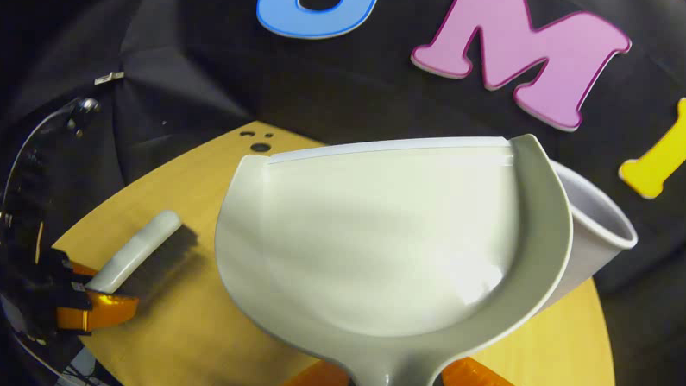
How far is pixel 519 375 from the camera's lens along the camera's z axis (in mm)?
259

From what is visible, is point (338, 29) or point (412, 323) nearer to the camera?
point (412, 323)

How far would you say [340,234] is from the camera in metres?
0.16

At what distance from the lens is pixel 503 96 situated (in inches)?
17.58

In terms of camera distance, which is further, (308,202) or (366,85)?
(366,85)

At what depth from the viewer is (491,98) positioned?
0.46m

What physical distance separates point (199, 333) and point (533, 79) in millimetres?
711

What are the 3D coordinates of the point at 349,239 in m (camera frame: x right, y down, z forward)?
(0.003, 0.030, 0.154)

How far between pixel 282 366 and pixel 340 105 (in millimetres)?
614

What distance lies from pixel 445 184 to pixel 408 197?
0.02m

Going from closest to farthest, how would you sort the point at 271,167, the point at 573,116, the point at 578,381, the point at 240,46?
the point at 271,167 < the point at 578,381 < the point at 573,116 < the point at 240,46

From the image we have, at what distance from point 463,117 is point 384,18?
0.29 m

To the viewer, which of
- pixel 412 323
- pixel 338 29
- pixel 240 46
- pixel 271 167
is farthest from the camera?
pixel 240 46

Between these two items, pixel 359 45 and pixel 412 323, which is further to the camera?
pixel 359 45

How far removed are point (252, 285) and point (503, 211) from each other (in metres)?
0.14

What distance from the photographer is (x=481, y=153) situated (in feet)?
0.51

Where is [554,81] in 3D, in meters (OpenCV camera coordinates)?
(0.376, -0.260, 0.368)

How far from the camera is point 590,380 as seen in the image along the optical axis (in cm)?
22.1

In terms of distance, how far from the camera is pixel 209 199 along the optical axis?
0.49 m

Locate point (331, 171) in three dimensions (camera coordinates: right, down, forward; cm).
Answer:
(-0.7, -1.5, 17.3)

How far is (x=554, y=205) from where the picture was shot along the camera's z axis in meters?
0.11

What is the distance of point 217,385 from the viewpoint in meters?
0.22

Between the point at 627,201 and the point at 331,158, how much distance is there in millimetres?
722
